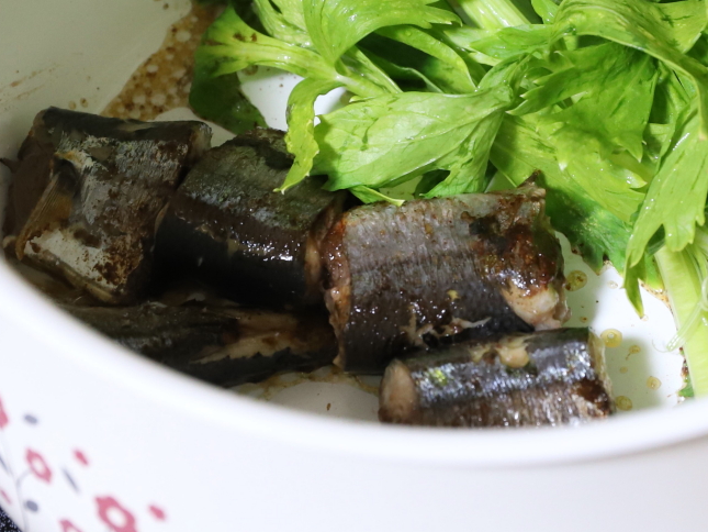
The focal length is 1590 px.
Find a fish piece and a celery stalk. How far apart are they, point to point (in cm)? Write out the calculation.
Fish piece: pixel (216, 337), depth ≈ 29.7 cm
Celery stalk: pixel (693, 320), depth ≈ 30.1 cm
Difference across the image ≈ 9.0 cm
Depth difference = 30.1 - 29.7 = 0.4 cm
Total distance = √(difference across the image² + depth difference²) = √(9.0² + 0.4²) = 9.0 cm
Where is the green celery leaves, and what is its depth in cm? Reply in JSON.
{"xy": [616, 13], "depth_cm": 28.8}
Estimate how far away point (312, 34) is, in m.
0.321
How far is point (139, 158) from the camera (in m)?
0.315
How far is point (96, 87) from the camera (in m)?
0.348
